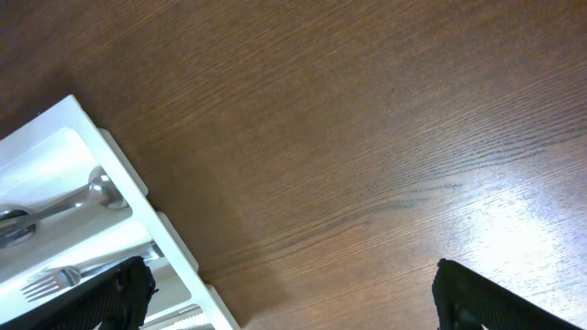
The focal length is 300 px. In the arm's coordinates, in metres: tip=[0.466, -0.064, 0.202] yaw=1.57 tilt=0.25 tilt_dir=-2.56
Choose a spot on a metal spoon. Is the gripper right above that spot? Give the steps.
Metal spoon: pixel (98, 192)
Where the gripper would land: (320, 153)
Gap right in the image ~ -0.240 m
Gap up in the image ~ -0.048 m
Image right, in the arm's axes = (cos(yaw), sin(yaw)) = (cos(1.57), sin(1.57)) = (0.001, 1.000)
Image up, in the arm's axes = (-sin(yaw), cos(yaw)) = (-1.000, 0.001)
Move = gap right * image right + gap up * image up = -0.240 * (0.001, 1.000) + (-0.048) * (-1.000, 0.001) = (0.048, -0.240) m
Target = tip + move = (0.466, -0.064) + (0.048, -0.240) = (0.514, -0.304) m
Length of the move = sqrt(0.048**2 + (-0.240)**2) = 0.245 m
Lined up (within 0.02 m)? 0.245 >= 0.02, so no
